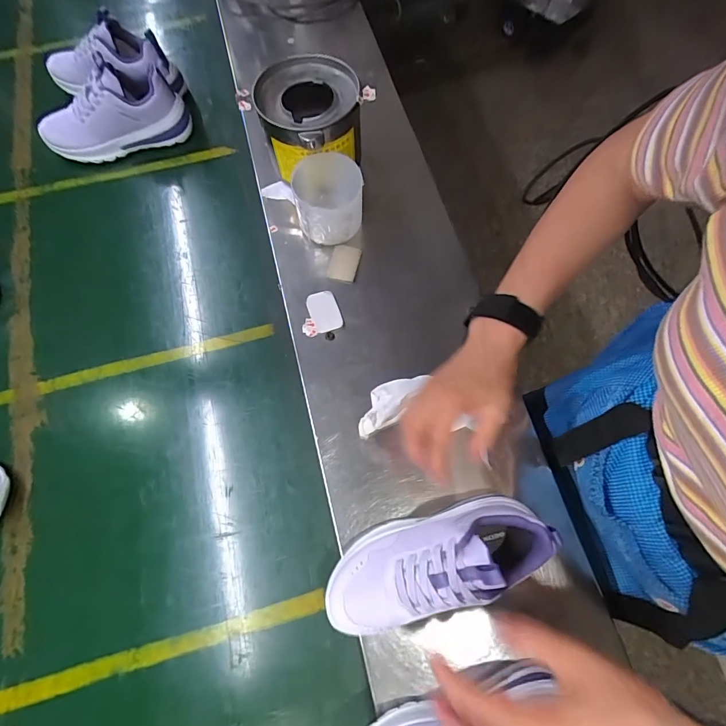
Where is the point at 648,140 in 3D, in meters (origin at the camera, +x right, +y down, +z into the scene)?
(0.207, -0.162, 0.279)

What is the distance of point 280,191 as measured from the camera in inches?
22.86

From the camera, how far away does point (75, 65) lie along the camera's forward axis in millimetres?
648

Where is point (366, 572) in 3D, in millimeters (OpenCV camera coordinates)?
(4, 208, 383)

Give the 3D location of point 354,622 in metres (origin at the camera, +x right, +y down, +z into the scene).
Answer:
(-0.008, 0.248, 0.368)

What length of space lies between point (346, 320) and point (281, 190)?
234 millimetres

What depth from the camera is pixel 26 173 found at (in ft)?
2.058

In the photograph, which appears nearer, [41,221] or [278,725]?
[278,725]

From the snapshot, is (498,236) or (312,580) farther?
(498,236)

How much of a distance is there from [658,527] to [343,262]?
1.483 ft

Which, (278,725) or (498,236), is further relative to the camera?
(498,236)

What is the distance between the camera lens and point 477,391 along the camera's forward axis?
324mm

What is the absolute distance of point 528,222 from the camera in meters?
1.348

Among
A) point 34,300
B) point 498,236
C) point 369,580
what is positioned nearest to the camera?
point 369,580

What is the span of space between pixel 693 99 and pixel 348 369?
1.276 feet

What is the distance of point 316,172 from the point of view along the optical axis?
0.515m

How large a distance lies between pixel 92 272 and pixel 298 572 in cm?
51.5

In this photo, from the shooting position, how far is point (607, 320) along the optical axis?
1233 mm

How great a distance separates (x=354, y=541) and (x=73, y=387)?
1.406 ft

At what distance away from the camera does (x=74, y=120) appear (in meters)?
0.582

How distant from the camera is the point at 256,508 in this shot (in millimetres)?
472

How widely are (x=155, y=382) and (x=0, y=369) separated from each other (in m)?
0.248

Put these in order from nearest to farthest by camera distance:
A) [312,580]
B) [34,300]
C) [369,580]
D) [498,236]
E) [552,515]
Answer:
[369,580]
[312,580]
[552,515]
[34,300]
[498,236]
